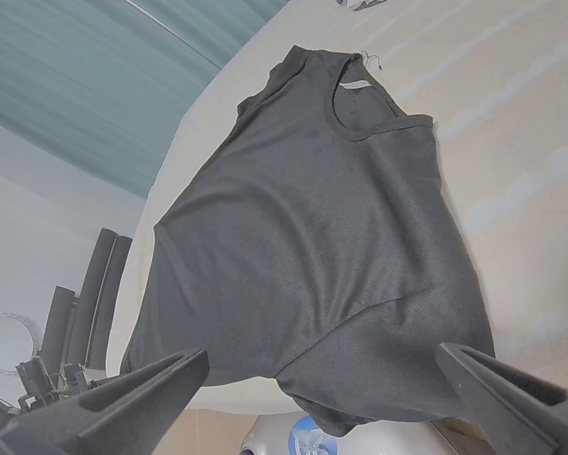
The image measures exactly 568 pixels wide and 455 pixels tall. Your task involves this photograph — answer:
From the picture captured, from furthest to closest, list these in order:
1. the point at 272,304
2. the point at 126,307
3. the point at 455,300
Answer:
1. the point at 126,307
2. the point at 272,304
3. the point at 455,300

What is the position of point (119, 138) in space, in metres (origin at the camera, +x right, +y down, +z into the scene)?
(-1.463, -0.763, 1.945)

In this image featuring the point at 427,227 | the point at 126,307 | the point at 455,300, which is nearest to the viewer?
the point at 455,300

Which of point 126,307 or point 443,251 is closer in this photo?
point 443,251

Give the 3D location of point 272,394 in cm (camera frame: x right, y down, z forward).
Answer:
(-1.5, 16.3, 21.9)

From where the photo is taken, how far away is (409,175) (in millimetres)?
163

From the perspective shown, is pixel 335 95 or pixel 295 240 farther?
pixel 335 95

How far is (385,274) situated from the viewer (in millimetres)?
154

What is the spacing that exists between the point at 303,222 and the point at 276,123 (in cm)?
21.8

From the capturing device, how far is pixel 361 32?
0.33 m

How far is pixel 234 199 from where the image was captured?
0.37 m

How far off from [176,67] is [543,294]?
198.1 cm

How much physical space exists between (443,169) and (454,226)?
0.05m

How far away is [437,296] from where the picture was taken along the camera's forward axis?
0.399ft

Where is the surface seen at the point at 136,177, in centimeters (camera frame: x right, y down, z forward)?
(-150.4, -49.7, 235.8)

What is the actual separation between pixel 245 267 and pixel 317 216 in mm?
106

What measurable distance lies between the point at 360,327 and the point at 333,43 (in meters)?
0.46

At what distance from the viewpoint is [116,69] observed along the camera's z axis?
1.44m

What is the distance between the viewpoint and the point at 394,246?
6.14 inches

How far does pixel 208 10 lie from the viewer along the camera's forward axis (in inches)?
46.74

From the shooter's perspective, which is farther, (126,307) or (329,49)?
(126,307)

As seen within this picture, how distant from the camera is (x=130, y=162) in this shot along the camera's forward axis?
218.3 centimetres

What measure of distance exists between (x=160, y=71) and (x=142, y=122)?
1.651ft
